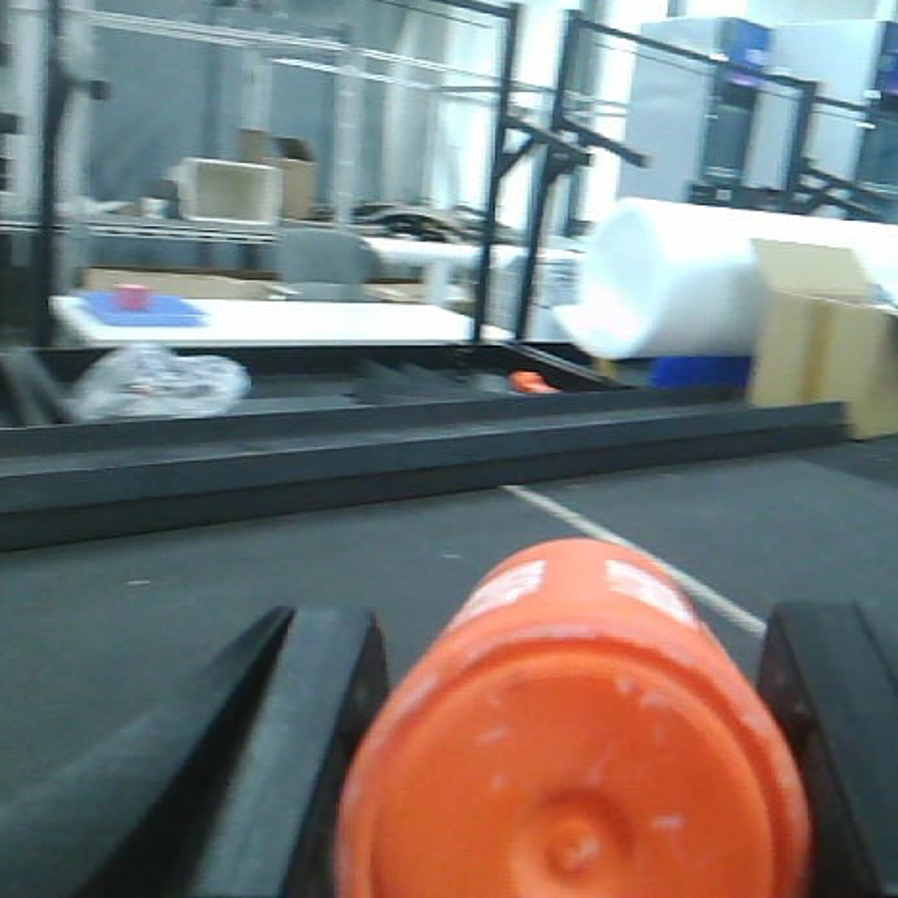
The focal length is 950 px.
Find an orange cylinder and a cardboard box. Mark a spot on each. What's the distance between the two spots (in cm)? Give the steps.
Orange cylinder: pixel (576, 745), depth ~ 9.3 cm
Cardboard box: pixel (833, 346), depth ~ 170.6 cm
Difference across the image ~ 50.6 cm
Depth difference = 170.6 - 9.3 = 161.3 cm
Straight-line distance = sqrt(difference across the image**2 + depth difference**2) = sqrt(50.6**2 + 161.3**2) = 169.1 cm
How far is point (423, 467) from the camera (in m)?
1.092
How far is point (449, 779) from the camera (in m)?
0.093
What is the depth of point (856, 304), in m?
1.720
